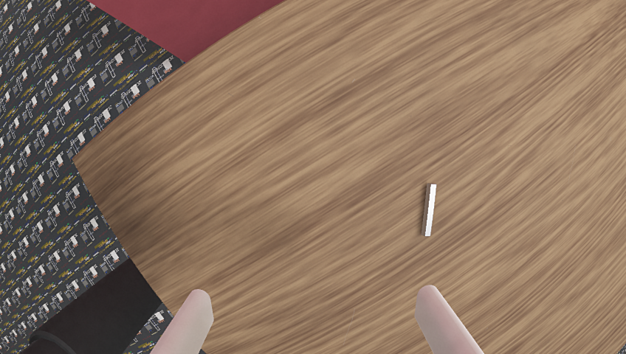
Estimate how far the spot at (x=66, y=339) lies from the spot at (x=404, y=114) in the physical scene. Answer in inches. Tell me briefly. A string stretched from the spot at (x=404, y=114) to the spot at (x=66, y=339) would measure 14.6 inches.
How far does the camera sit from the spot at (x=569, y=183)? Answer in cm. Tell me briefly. The camera sees the spot at (x=569, y=183) at a depth of 24.0 centimetres.
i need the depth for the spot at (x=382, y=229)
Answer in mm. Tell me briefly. Seen from the camera, the spot at (x=382, y=229) lies at a depth of 236 millimetres.
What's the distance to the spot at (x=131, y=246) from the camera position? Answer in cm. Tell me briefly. The spot at (x=131, y=246) appears at a camera distance of 23.0 centimetres.
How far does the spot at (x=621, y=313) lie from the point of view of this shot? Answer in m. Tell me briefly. The distance from the camera to the spot at (x=621, y=313) is 0.268 metres.
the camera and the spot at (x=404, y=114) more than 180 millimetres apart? Yes.
